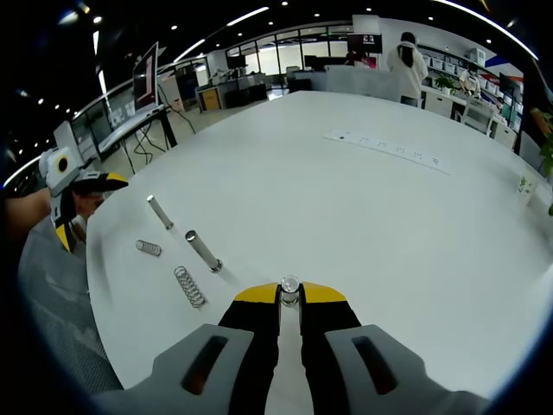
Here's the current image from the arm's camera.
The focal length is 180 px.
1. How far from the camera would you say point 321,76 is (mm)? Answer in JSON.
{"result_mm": 3509}
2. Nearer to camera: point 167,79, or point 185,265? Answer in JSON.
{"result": "point 185,265"}
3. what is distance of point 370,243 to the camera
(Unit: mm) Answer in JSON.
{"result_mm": 183}
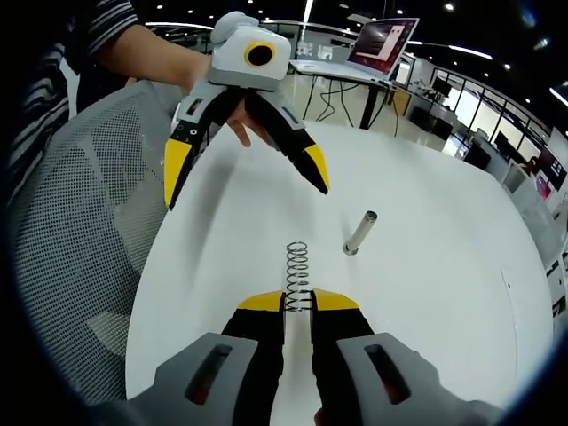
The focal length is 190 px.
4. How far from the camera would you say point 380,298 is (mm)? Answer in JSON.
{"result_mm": 156}
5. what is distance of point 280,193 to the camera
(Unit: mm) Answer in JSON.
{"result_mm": 245}
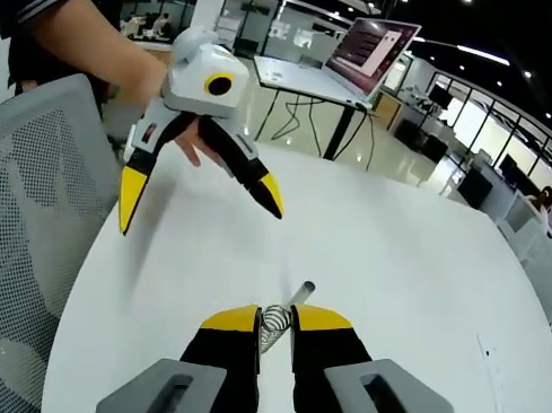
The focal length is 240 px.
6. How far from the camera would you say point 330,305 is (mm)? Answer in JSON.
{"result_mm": 252}
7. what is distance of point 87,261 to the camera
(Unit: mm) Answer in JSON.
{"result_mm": 190}
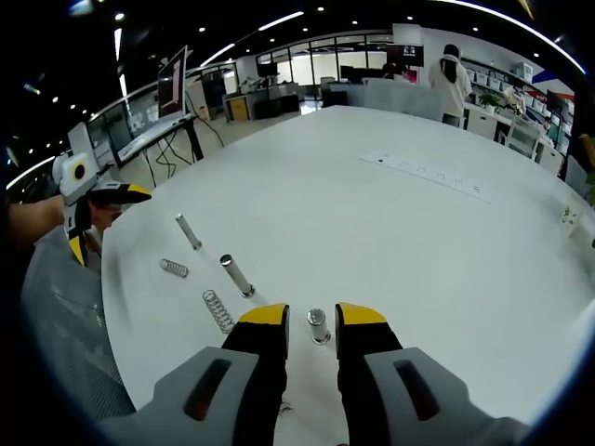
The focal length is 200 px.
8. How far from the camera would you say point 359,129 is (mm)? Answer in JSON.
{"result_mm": 581}
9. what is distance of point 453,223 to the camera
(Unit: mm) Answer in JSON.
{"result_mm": 229}
